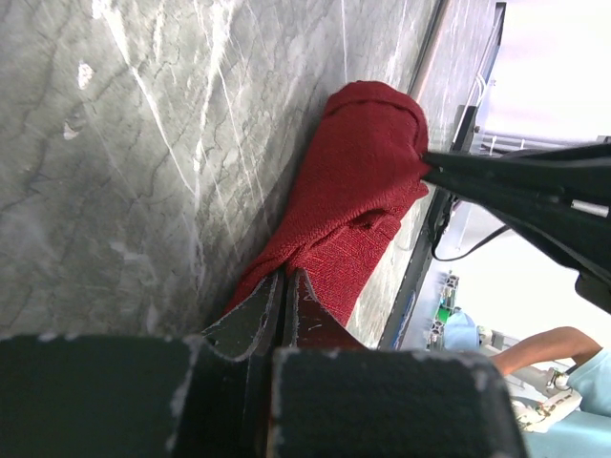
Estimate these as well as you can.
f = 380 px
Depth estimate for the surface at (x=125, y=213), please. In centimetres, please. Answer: 9.0 cm
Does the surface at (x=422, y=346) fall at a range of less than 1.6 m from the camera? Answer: Yes
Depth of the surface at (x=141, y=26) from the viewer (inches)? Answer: 3.2 in
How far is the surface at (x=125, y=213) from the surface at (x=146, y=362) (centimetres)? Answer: 6.7 cm
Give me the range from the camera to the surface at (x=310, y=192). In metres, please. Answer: 0.140 m
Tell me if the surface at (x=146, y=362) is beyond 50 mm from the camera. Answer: No
